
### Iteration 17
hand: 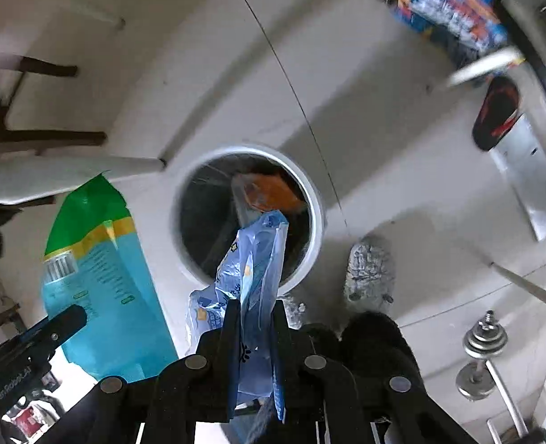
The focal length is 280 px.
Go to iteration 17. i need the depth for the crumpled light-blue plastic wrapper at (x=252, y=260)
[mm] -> 110mm or so.
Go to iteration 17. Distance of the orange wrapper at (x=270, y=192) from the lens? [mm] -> Maybe 527mm.

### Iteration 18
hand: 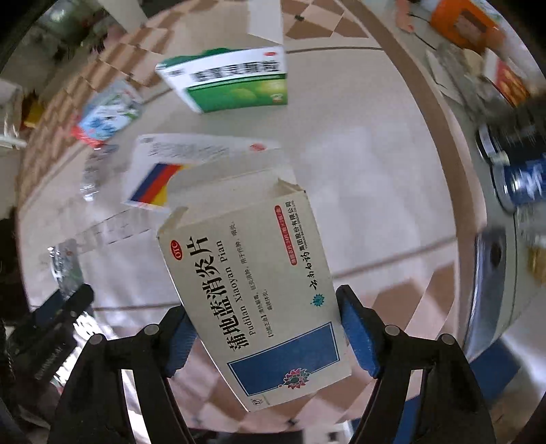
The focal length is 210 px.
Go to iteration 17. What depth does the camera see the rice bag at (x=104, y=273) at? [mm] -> Estimated at 168mm.
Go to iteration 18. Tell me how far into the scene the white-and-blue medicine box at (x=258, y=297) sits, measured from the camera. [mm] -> I'd say 91mm.
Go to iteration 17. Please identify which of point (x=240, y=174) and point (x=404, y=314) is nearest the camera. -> That would be point (x=240, y=174).
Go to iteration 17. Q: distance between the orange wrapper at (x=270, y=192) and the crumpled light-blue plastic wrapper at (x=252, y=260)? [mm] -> I get 423mm.
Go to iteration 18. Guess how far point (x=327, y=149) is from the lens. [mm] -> The depth is 241mm.
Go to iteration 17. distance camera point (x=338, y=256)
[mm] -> Maybe 666mm.
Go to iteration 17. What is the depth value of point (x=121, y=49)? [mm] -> About 684mm.
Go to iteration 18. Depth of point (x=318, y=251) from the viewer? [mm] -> 95mm or so.
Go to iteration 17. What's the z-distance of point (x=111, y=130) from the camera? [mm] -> Depth: 738mm.
